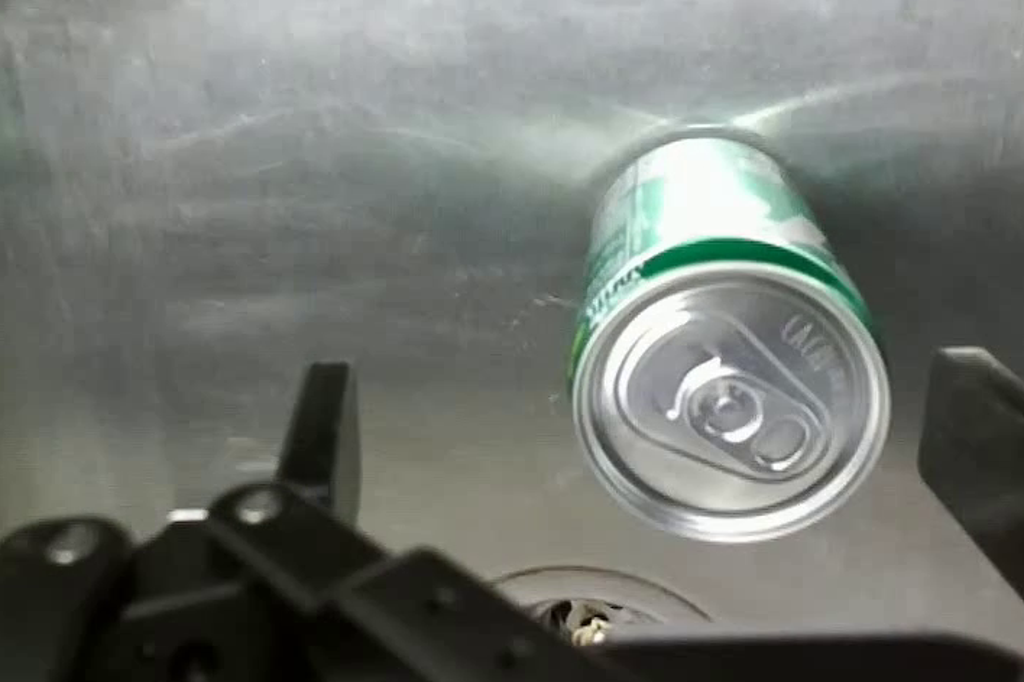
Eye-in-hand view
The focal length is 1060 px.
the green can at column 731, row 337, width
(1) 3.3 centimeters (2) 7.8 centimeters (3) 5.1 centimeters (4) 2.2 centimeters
(3)
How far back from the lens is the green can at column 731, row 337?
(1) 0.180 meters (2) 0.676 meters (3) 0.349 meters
(1)
